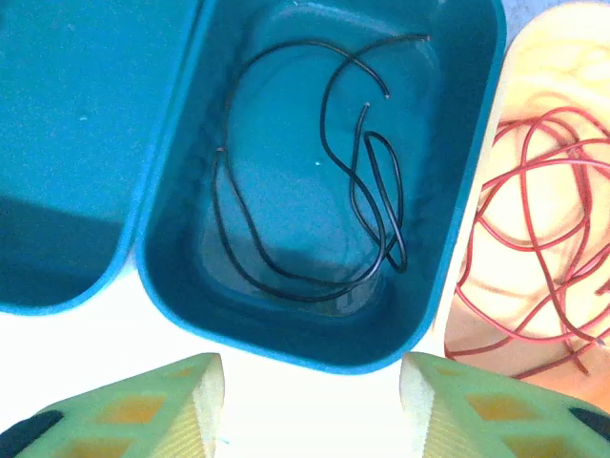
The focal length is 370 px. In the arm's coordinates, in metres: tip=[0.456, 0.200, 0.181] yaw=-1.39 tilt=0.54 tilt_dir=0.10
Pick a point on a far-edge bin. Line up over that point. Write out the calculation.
Far-edge bin: at (286, 345)
Where the gripper would land: (299, 304)
Gap right in the image ≈ -0.008 m
Gap up in the image ≈ -0.018 m
Image right, in the arm's axes = (cos(yaw), sin(yaw)) = (cos(-1.39), sin(-1.39)) = (0.180, -0.984)
Image up, in the arm's axes = (-sin(yaw), cos(yaw)) = (0.984, 0.180)
Move = gap right × image right + gap up × image up = -0.008 × (0.180, -0.984) + (-0.018) × (0.984, 0.180) = (-0.019, 0.005) m
Target = tip + move = (0.456, 0.200) + (-0.019, 0.005) = (0.437, 0.205) m
Length of the move = √((-0.019)² + 0.005²) = 0.01965 m
Lined up already (within 0.02 m)? 0.01965 < 0.02, so yes
